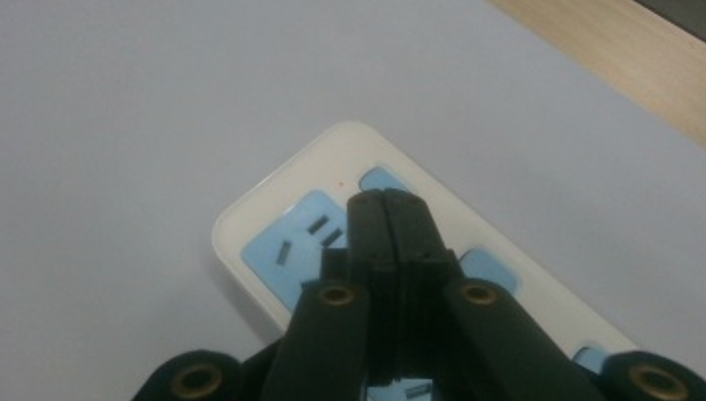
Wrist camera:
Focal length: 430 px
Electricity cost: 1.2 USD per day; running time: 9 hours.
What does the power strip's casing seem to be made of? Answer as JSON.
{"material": "plastic"}
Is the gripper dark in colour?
Yes, it's dark.
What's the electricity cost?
1.2 USD per day
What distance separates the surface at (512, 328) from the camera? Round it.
0.07 m
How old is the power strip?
I can't tell its age from the photo.
